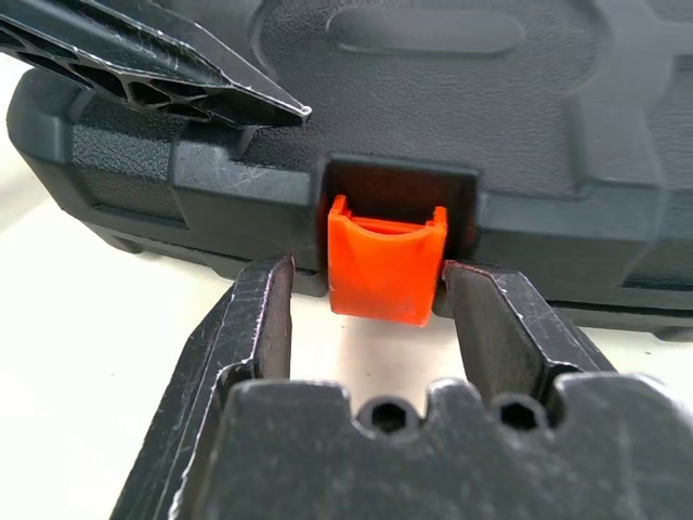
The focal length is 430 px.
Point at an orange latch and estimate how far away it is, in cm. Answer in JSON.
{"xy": [383, 262], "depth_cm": 10.7}
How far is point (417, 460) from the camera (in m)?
0.047
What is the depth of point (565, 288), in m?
0.112
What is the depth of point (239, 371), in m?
0.062
